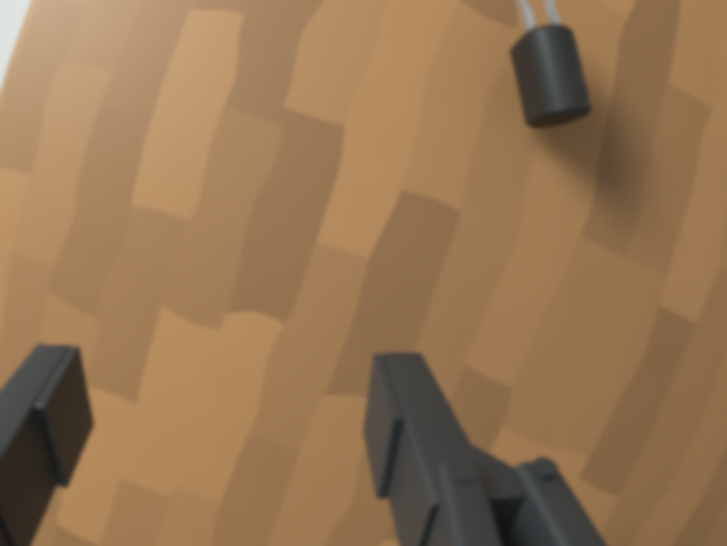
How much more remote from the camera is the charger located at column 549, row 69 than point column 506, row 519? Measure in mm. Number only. 106
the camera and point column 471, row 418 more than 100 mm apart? yes
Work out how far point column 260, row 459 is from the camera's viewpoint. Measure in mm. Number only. 235
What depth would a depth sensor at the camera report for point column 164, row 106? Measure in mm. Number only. 218
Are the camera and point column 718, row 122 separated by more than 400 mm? no
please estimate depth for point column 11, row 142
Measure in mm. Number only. 216
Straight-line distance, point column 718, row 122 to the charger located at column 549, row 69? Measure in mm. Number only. 117
